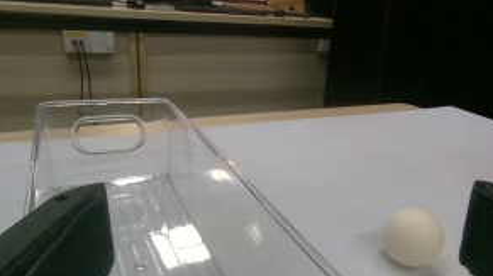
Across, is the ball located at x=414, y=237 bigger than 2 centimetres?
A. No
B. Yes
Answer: B
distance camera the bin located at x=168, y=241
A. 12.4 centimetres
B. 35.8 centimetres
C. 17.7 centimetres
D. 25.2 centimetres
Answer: D
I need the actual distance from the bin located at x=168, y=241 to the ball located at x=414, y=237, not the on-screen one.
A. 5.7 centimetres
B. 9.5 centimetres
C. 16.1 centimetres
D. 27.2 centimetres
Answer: C
